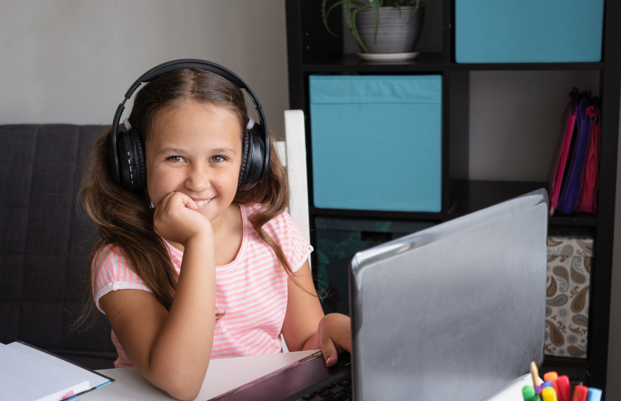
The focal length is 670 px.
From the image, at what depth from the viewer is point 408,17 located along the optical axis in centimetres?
171

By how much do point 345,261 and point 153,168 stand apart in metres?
0.95

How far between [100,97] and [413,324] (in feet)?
6.33

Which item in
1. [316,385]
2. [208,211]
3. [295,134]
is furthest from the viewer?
[295,134]

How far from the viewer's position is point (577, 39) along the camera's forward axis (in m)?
1.54

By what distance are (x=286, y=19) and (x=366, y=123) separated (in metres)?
0.34

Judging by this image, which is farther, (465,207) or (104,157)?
(465,207)

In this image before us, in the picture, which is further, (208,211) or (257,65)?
(257,65)

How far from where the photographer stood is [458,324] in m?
0.63

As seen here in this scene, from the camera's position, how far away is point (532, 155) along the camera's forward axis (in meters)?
1.95

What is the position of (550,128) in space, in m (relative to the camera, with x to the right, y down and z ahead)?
(0.69, -0.21, 1.92)

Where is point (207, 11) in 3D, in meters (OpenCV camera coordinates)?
(-0.33, -0.60, 2.12)

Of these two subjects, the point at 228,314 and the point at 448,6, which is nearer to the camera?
the point at 228,314

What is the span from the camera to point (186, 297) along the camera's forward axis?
85 centimetres

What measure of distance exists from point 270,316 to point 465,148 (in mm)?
1039

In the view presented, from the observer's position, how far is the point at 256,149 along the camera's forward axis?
3.43 feet

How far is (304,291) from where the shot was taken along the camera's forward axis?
3.84 ft

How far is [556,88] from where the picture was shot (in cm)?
189

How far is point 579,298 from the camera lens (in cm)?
170

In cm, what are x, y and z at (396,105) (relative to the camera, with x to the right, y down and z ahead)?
(22, -24, 168)

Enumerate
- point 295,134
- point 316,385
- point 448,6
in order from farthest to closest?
point 448,6 → point 295,134 → point 316,385

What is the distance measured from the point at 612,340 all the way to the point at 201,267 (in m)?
1.56

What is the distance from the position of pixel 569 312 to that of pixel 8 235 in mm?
1482
